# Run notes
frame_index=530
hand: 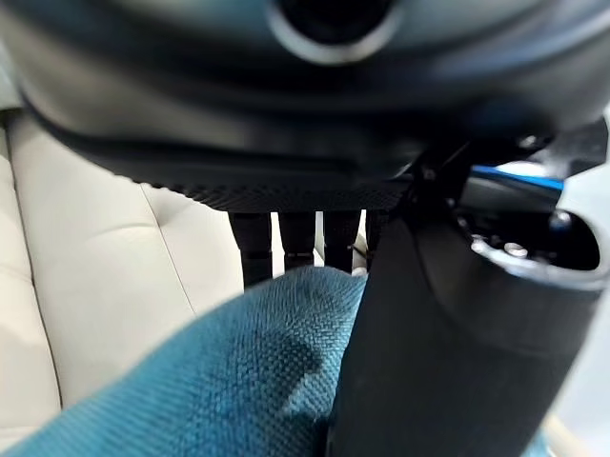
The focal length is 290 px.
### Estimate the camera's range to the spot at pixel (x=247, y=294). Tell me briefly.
The spot at pixel (x=247, y=294) sits 10.5 centimetres from the camera.

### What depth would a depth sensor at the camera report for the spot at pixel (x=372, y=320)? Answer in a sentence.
The distance from the camera to the spot at pixel (x=372, y=320) is 6.6 centimetres.

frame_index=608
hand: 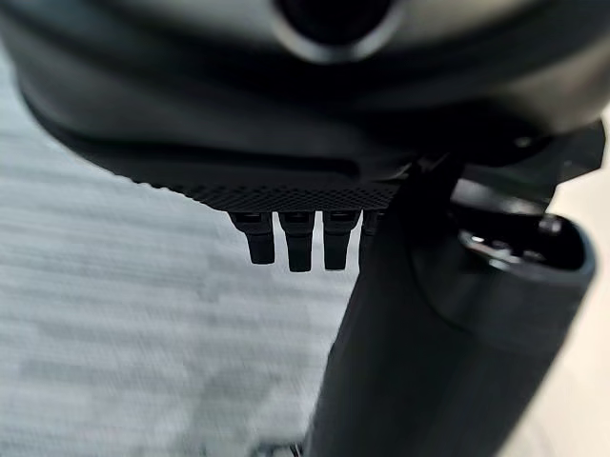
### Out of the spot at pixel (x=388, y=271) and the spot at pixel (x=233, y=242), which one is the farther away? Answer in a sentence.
Of the spot at pixel (x=388, y=271) and the spot at pixel (x=233, y=242), the one with the larger depth is the spot at pixel (x=233, y=242).

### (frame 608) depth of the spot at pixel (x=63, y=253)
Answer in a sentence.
From where the picture was taken, the spot at pixel (x=63, y=253) is about 61.1 centimetres away.

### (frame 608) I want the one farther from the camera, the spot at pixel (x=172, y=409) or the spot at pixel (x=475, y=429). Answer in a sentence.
Out of the spot at pixel (x=172, y=409) and the spot at pixel (x=475, y=429), the one further from the camera is the spot at pixel (x=172, y=409).

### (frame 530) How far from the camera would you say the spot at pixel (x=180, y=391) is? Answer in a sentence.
The spot at pixel (x=180, y=391) lies at roughly 7.6 centimetres from the camera.

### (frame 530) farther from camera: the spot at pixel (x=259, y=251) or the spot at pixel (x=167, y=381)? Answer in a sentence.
Of the spot at pixel (x=259, y=251) and the spot at pixel (x=167, y=381), the one sitting further away is the spot at pixel (x=259, y=251).

